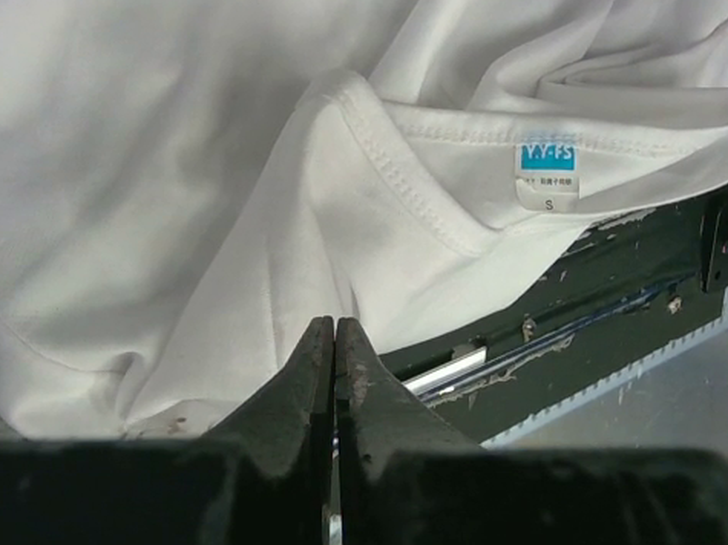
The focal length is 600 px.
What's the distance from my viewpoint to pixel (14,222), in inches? Depth: 7 inches.
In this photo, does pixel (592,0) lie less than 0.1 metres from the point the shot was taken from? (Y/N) N
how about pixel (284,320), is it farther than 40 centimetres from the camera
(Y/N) N
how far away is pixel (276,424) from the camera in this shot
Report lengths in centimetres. Maybe 8 centimetres.
